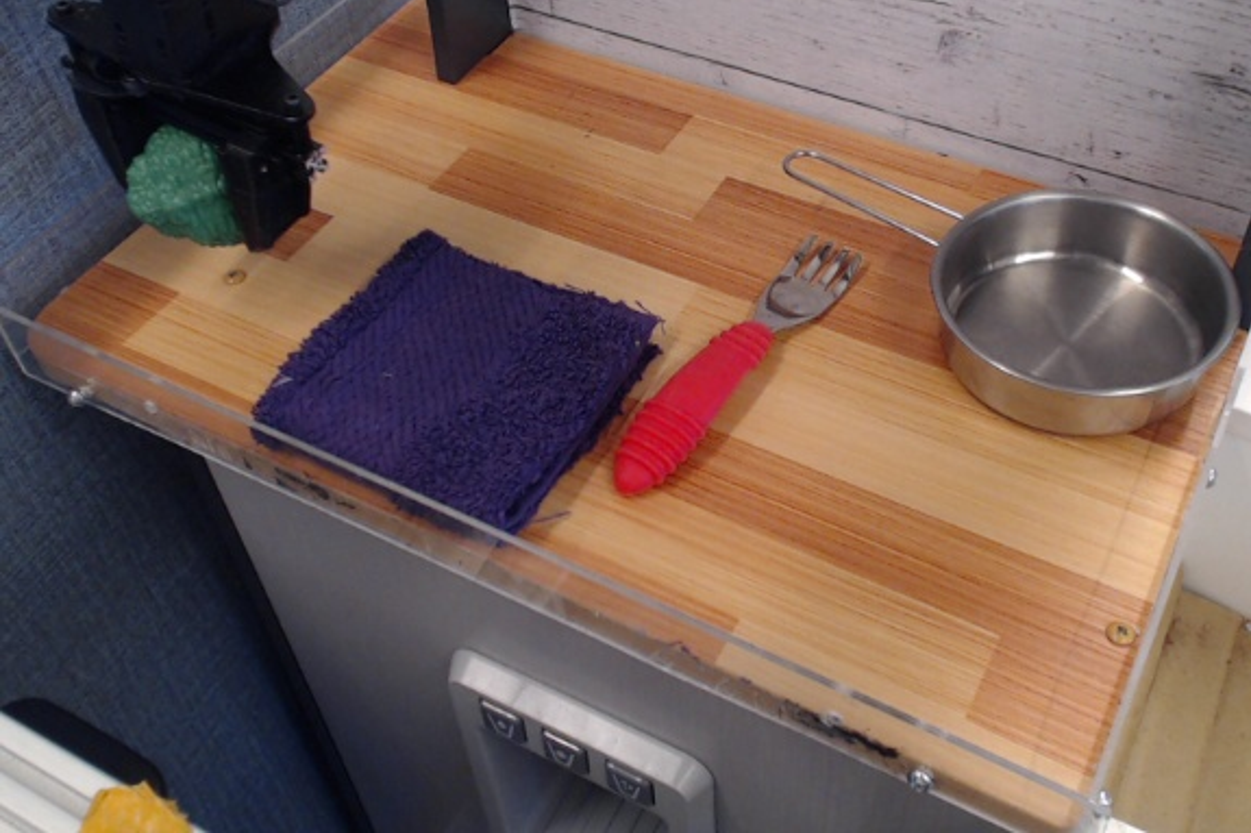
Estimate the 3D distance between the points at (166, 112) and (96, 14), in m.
0.038
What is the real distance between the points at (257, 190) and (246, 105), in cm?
3.0
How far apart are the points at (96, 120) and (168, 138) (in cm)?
3.1
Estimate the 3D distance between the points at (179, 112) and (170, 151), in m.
0.046
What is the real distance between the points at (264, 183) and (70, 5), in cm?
9.0
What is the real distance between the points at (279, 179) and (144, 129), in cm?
6.4
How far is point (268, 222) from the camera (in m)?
0.438
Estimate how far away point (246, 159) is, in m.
0.415
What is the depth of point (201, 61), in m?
0.410
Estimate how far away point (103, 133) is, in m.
0.444
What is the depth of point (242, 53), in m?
0.423
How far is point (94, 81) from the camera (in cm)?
43.2
